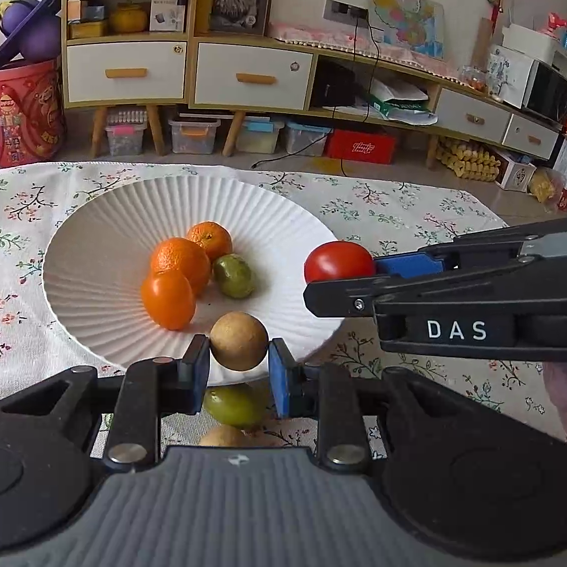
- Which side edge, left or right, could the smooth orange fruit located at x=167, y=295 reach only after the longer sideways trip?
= right
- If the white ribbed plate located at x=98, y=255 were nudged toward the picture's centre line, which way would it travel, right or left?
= right
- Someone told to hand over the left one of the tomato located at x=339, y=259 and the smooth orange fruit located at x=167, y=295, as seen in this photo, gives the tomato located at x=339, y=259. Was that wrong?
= yes
